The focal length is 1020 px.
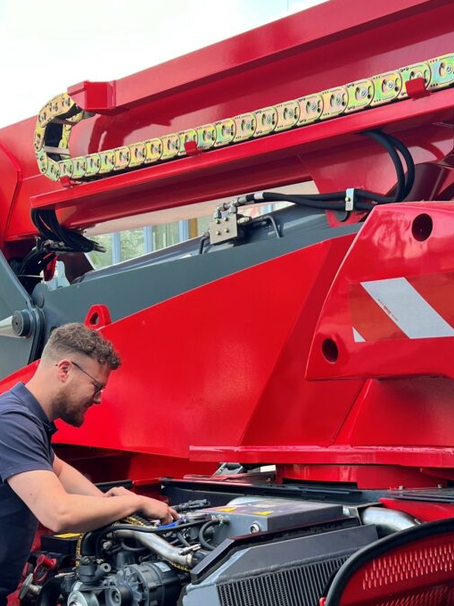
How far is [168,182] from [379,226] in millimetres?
1402

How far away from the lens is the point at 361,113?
3088 millimetres

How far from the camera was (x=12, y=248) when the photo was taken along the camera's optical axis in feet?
15.6

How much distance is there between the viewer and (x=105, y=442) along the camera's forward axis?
3.85 meters

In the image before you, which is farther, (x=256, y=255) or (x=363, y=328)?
(x=256, y=255)

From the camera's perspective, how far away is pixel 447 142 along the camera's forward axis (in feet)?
9.77

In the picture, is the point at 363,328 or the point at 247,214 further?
the point at 247,214

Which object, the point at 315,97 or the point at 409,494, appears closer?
the point at 409,494

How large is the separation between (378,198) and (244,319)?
562 mm

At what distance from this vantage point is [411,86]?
2.94 meters

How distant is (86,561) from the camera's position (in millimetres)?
3065

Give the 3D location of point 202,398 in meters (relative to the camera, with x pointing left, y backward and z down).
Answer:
(0.08, -3.41, 0.32)

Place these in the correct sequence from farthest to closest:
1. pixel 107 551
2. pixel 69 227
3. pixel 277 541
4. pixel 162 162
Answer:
pixel 69 227
pixel 162 162
pixel 107 551
pixel 277 541

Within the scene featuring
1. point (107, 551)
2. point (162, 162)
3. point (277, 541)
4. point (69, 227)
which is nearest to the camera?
point (277, 541)

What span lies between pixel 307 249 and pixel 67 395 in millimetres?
873

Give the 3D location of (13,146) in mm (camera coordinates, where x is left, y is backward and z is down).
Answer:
(931, -4646, -676)

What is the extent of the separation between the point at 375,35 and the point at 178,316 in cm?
110

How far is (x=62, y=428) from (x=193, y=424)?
0.88m

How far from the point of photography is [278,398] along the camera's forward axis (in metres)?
3.16

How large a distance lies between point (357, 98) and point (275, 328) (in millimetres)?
728

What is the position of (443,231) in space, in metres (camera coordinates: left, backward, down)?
(-0.52, -2.44, -0.17)

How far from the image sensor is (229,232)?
348 cm

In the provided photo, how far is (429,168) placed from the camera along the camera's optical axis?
3059 mm
